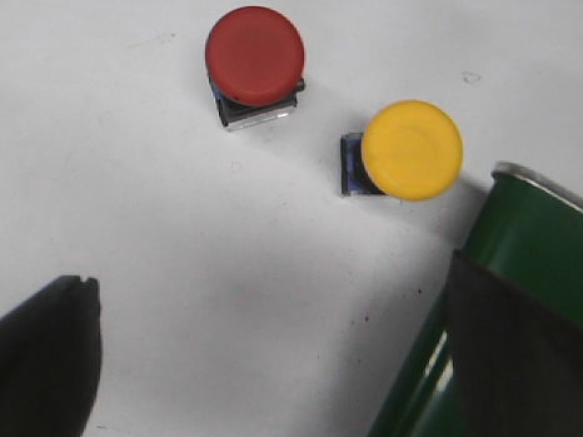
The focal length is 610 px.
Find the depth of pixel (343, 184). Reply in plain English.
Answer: Pixel (343, 184) is at a depth of 296 millimeters.
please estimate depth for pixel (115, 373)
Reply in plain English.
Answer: The distance from the camera to pixel (115, 373) is 294 millimeters.
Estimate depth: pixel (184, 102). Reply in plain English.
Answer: Pixel (184, 102) appears at a camera distance of 302 millimeters.
